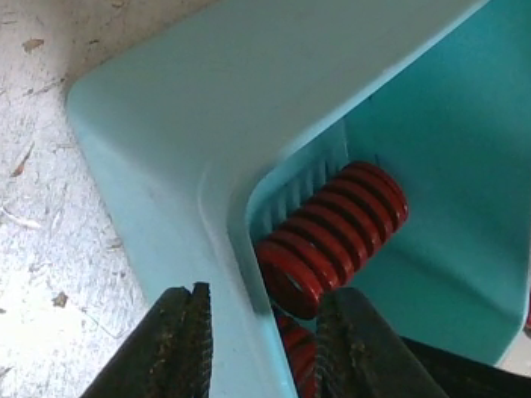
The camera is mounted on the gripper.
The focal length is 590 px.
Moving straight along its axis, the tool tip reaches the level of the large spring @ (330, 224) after 3.3 inches.
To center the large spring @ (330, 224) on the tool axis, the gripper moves 0.7 inches to the right and 1.7 inches down.
